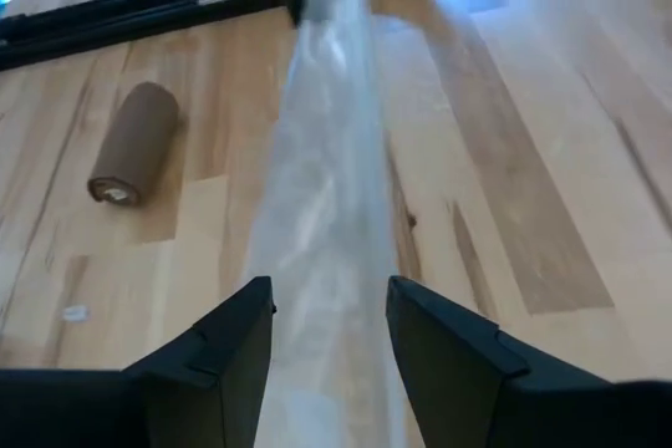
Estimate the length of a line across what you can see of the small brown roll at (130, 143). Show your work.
Physical span: about 4.8 cm
Edge pixels: (107, 135), (165, 157)
Span in pixels = sqrt((165 - 107)^2 + (157 - 135)^2) = 62 px
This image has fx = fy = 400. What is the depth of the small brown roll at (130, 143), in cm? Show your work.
Distance = focal length * physical span / span in pixels = 400 * 4.8 / 62 = 31.0 cm
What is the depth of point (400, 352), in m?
0.091
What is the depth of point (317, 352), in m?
0.236
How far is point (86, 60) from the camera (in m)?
0.464
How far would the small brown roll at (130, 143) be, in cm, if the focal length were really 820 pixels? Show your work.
Distance = focal length * physical span / span in pixels = 820 * 4.8 / 62 = 63.5 cm
